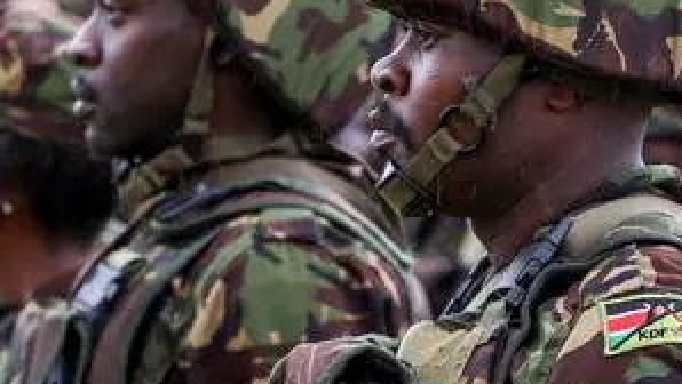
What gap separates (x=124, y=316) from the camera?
953 cm

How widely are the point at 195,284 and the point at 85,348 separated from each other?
0.32 meters

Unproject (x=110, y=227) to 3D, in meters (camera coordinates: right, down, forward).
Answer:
(-0.61, 0.09, 12.54)

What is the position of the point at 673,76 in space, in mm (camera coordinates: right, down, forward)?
(475, -165, 6715)

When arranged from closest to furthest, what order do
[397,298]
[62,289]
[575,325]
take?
[575,325]
[397,298]
[62,289]

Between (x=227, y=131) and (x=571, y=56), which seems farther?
(x=227, y=131)

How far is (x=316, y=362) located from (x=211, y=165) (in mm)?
3237

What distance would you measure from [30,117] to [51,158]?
0.12 meters

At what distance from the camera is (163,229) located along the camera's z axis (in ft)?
32.1

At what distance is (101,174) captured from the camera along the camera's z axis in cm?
1199

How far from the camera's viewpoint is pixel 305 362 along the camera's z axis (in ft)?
22.5

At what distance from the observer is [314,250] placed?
9.47 m

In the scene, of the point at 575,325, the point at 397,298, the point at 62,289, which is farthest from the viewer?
the point at 62,289

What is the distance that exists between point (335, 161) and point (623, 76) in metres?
3.52

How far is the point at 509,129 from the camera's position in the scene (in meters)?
6.88

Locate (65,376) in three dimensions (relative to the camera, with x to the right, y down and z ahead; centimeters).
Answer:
(-57, 38, 972)

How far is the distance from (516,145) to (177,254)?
110 inches

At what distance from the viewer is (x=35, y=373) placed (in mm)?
9868

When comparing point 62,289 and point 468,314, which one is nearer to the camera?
point 468,314

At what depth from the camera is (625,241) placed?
6.59 m

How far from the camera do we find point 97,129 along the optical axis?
984 centimetres

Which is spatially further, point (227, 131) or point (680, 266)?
point (227, 131)

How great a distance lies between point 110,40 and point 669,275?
3.58 metres
